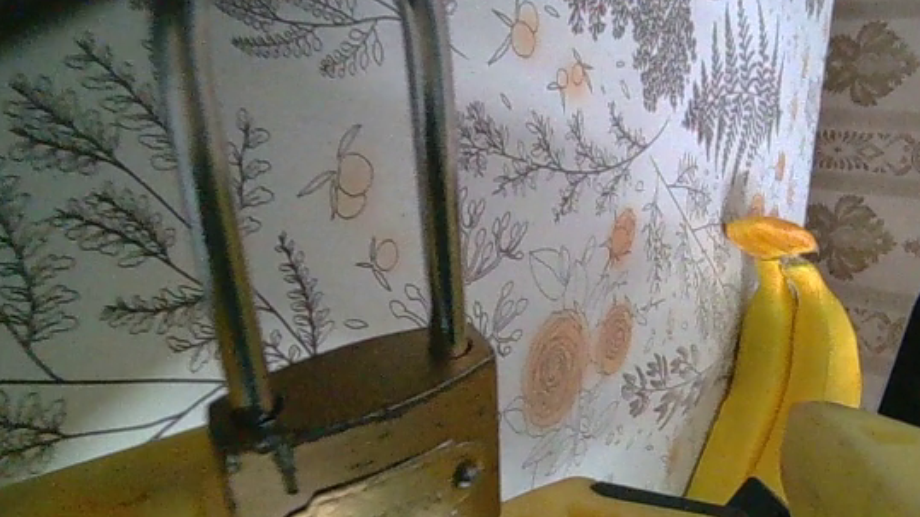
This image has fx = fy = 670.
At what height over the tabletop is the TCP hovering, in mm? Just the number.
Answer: 57
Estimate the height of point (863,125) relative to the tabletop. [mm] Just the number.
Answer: 24
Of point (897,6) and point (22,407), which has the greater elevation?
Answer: point (897,6)
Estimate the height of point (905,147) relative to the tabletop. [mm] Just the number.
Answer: 56
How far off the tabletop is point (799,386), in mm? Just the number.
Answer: 40
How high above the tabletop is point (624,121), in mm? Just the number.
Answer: 0
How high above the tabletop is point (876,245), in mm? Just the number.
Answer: 45
